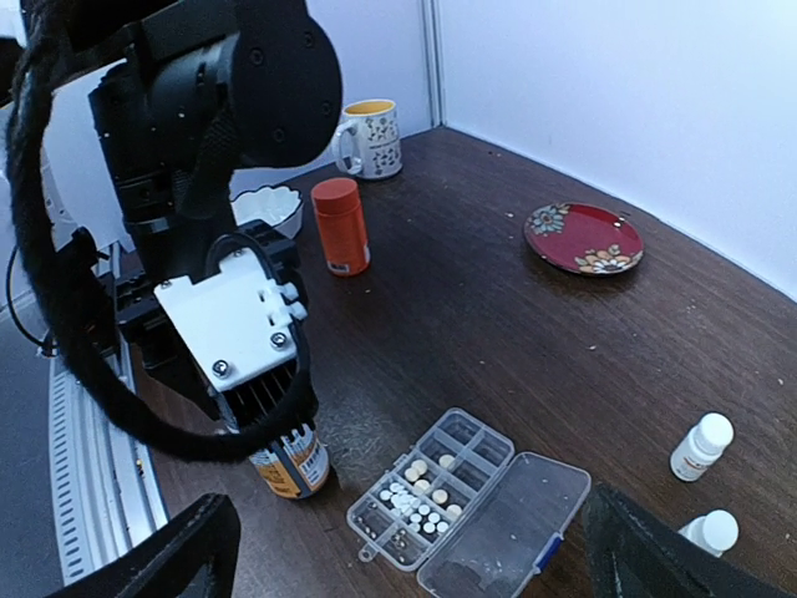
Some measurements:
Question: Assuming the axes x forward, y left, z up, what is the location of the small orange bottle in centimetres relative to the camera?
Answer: (43.5, 7.1, 10.5)

